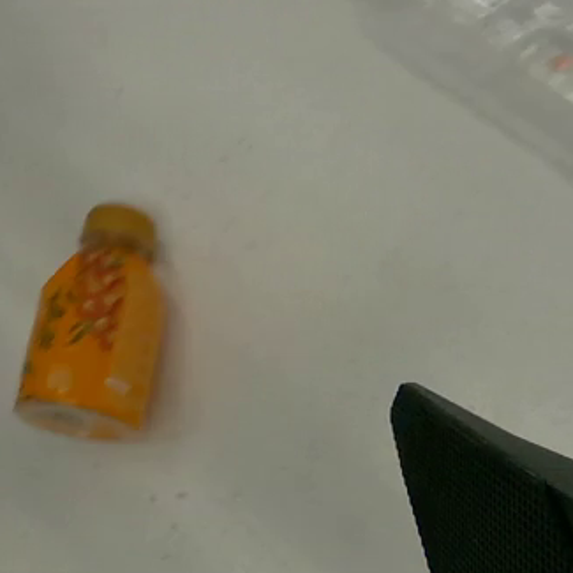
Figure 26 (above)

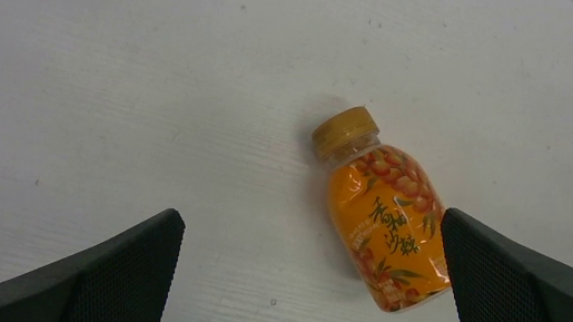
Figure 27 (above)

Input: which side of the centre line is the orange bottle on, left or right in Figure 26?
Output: left
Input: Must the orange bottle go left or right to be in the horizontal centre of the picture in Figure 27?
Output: left
